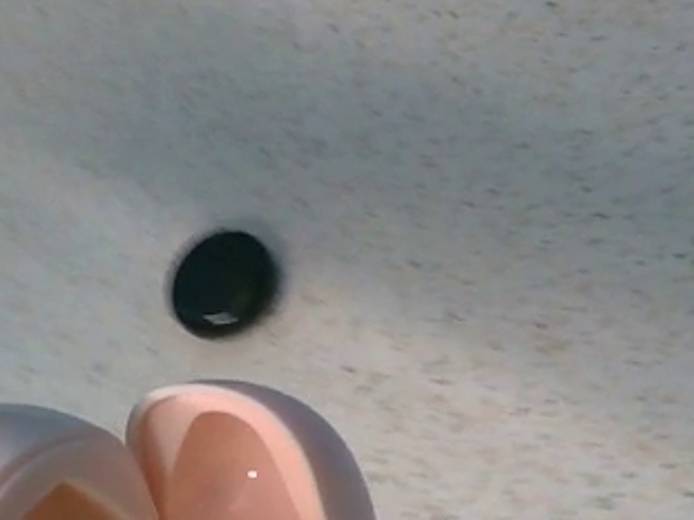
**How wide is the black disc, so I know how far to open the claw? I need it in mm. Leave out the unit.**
47

